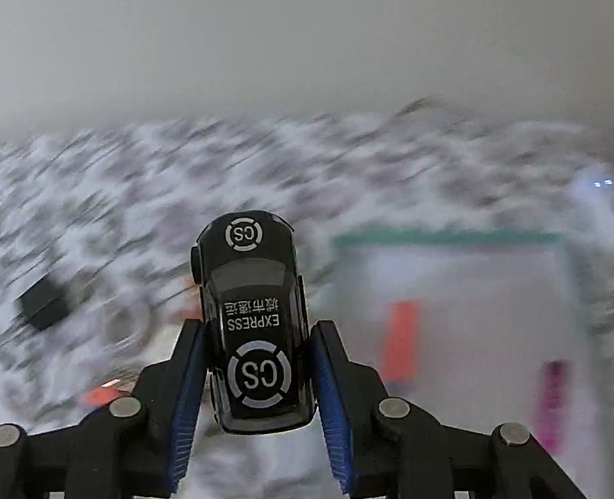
Give a pixel on the white tray, and its distance along the optical axis in cm. (Use can't see it if it's out of view.)
445,239, 36.4 centimetres
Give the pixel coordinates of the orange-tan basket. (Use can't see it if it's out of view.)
can't see it
Find a black toy car. Give the pixel, then the depth in cm. (Use can't see it if it's out of view.)
251,319, 11.1 centimetres
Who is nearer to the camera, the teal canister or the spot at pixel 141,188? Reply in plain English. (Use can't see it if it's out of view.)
can't see it
